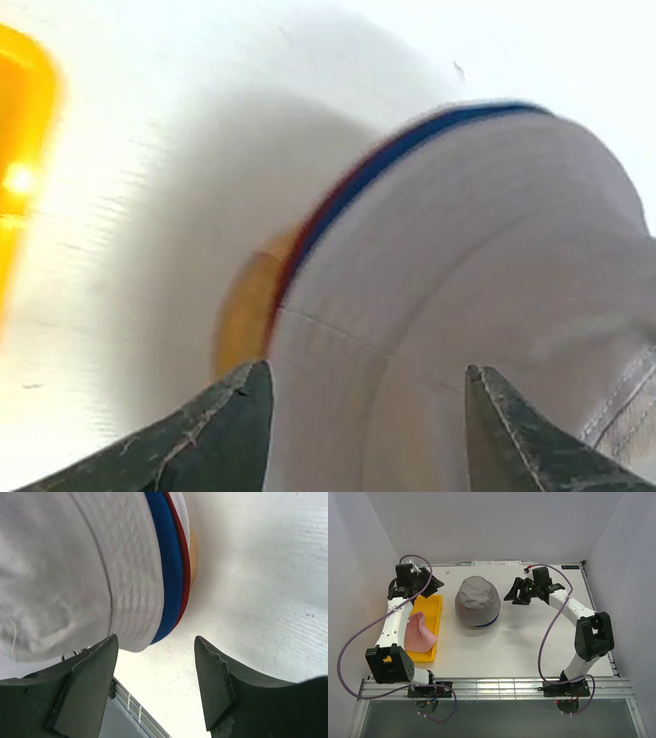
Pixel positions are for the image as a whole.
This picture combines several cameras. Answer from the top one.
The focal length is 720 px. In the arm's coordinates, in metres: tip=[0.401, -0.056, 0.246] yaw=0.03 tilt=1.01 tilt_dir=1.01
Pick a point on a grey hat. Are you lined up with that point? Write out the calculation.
Grey hat: pixel (551, 311)
Spot straight below the gripper: (50, 298)
Offset right in the image: about 0.098 m
Offset up in the image: about 0.005 m
Image right, in the arm's axes = (cos(yaw), sin(yaw)) = (cos(0.03), sin(0.03)) = (1.000, 0.030)
Image up, in the arm's axes = (-sin(yaw), cos(yaw)) = (-0.030, 1.000)
Move = offset right * image right + offset up * image up = 0.098 * (1.000, 0.030) + 0.005 * (-0.030, 1.000) = (0.098, 0.008) m
New position = tip + move = (0.401, -0.056) + (0.098, 0.008) = (0.499, -0.048) m
Distance to move = sqrt(0.098^2 + 0.008^2) = 0.098 m
Lined up (within 0.02 m)? 0.098 >= 0.02, so no
